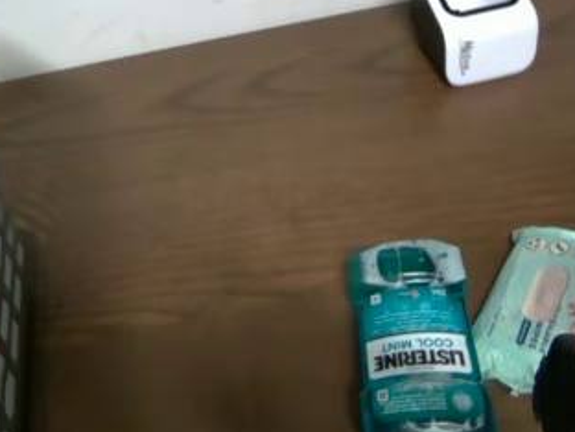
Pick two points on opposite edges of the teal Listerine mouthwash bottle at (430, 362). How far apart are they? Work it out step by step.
Actual size ≈ 6.4 cm
Edge pixels: (363, 374), (474, 355)
Size in the image = √((474 - 363)² + (374 - 355)²) = 113 px
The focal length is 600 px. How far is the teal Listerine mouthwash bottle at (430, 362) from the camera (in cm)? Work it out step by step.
Distance = focal length × actual size / size in the image = 600 × 6.4 / 113 = 34.0 cm
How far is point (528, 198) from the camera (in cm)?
45.7
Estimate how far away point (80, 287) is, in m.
0.457
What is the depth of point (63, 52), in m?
0.665
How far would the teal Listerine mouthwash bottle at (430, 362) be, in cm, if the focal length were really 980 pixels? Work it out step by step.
Distance = focal length × actual size / size in the image = 980 × 6.4 / 113 = 55.5 cm
